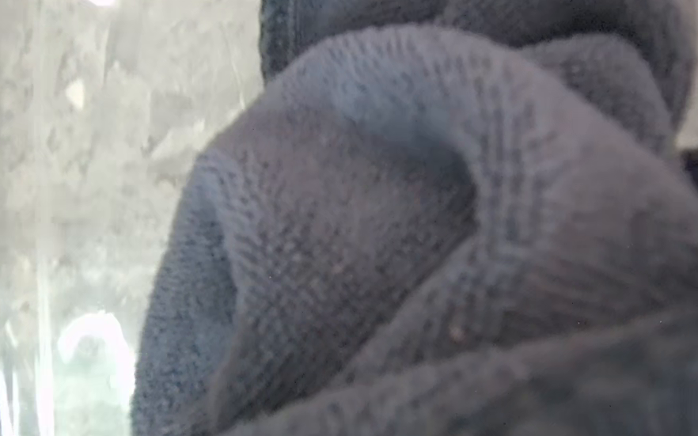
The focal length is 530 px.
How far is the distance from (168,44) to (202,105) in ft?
0.05

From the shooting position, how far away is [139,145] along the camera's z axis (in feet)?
0.42

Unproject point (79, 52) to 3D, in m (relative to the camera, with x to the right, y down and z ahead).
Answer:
(-0.063, -0.035, 0.132)

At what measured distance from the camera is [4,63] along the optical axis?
0.449ft

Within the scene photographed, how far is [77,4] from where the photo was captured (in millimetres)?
131

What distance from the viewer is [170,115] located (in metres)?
0.13

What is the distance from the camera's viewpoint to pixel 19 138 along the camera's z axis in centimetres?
13.7

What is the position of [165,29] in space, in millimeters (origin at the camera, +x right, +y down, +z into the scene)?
(-41, -39, 126)

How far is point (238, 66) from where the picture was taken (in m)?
0.12

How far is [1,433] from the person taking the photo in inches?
5.58

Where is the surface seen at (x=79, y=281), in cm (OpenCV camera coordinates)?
(-6.7, 1.5, 13.4)

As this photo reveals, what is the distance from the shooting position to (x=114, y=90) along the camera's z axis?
0.13m

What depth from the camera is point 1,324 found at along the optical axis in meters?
0.14

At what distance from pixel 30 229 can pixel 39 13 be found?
4.8 centimetres

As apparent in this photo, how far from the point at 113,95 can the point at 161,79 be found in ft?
0.04
